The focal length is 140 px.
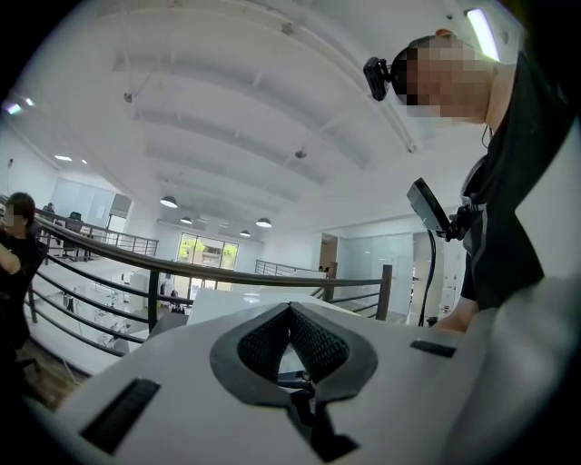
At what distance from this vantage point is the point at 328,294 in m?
1.37

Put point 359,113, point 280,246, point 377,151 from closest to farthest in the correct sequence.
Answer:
point 359,113, point 377,151, point 280,246

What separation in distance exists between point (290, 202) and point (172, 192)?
5084 mm

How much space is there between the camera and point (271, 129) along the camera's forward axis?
2650mm

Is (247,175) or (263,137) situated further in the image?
(247,175)

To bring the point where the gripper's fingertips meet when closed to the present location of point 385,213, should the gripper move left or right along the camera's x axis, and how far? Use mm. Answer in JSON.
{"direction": "right", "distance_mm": 1997}

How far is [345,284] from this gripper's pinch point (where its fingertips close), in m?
1.66

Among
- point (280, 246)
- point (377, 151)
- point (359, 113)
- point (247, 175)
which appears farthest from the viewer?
point (280, 246)

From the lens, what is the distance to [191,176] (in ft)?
13.55

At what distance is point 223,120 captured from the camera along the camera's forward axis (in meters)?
2.39

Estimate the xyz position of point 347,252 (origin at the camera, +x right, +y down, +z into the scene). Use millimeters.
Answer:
(2246, 752, 5255)

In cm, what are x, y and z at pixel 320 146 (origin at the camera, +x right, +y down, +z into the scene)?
(71.6, -208.7, 295.4)

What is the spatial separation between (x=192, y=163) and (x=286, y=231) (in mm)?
4162

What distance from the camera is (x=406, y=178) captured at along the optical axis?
2283 mm

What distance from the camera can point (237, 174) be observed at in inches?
168.91

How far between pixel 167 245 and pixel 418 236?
9576 mm

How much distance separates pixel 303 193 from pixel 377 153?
2870 millimetres

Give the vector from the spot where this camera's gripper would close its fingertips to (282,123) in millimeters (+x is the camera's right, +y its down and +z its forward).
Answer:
(-184, -2397, 2351)

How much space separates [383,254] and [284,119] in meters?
4.82

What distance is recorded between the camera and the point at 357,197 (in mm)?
3224

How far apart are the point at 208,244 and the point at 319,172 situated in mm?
5589

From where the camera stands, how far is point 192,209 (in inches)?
224.35

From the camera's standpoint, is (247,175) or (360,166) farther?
(247,175)

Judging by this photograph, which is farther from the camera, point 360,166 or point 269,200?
point 269,200

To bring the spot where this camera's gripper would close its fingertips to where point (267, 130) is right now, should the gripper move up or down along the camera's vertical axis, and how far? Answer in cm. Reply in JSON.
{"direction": "up", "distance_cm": 240.3}

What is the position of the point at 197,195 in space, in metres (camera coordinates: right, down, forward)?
(-4.029, -1.621, 5.155)

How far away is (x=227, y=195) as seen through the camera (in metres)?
5.12
